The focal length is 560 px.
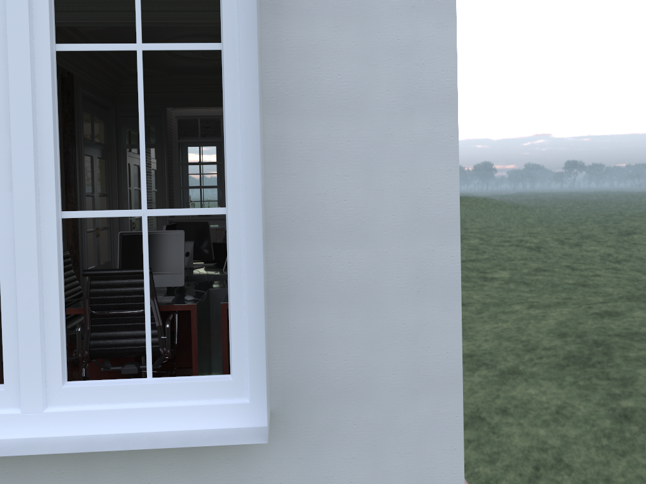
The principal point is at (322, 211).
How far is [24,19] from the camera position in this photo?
178 cm

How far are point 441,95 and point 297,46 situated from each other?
1.78 feet

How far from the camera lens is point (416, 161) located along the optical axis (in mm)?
2005

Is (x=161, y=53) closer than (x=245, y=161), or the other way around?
(x=245, y=161)

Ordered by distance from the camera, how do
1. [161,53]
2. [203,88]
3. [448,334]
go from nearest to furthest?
[448,334]
[161,53]
[203,88]

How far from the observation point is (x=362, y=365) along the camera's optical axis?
79.1 inches

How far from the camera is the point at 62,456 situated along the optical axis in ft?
6.40

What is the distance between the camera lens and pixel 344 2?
1973 millimetres

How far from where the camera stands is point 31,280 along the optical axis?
1.80m

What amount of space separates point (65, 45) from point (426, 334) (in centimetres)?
158

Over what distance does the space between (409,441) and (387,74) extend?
4.36 feet

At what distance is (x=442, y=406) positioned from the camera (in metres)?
2.03

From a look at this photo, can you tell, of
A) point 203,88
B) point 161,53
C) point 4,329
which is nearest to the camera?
point 4,329

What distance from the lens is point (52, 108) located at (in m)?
1.81

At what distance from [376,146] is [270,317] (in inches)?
28.3

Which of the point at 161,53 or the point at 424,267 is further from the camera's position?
the point at 161,53

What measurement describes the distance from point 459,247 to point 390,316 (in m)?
0.35

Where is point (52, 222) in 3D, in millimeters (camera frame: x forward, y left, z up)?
(1812, 879, -39)

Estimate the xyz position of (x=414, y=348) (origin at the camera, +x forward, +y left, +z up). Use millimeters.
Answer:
(2020, -330, -500)

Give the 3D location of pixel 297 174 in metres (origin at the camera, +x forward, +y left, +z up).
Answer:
(1.98, 0.09, 0.13)

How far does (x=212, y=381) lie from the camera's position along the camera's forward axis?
73.1 inches

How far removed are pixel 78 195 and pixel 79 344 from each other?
2.77 meters

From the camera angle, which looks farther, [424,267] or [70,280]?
[70,280]
